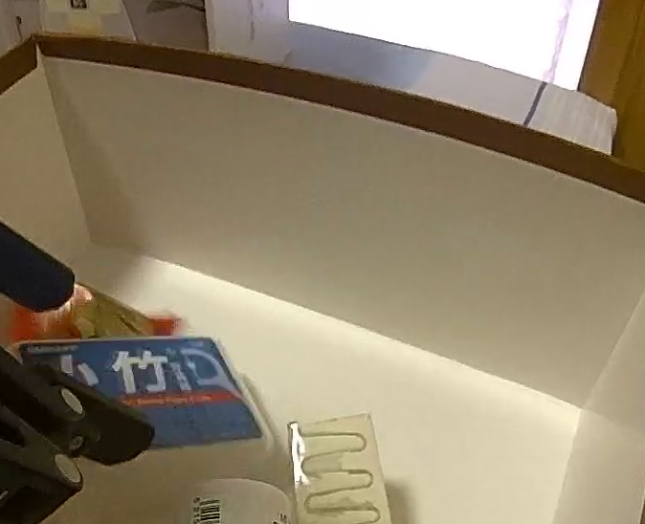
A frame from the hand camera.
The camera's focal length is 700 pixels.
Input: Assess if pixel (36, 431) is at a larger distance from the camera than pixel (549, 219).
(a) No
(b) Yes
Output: (a)
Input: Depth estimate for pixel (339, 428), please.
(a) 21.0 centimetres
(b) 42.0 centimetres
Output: (a)
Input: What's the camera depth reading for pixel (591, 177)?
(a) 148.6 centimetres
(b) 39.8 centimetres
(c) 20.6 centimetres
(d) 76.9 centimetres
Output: (c)
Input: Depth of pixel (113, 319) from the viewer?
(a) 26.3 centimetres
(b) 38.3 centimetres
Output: (a)
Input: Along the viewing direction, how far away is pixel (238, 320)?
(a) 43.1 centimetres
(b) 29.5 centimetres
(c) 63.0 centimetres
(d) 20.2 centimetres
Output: (b)
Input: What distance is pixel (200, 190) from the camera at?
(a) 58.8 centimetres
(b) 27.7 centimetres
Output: (b)
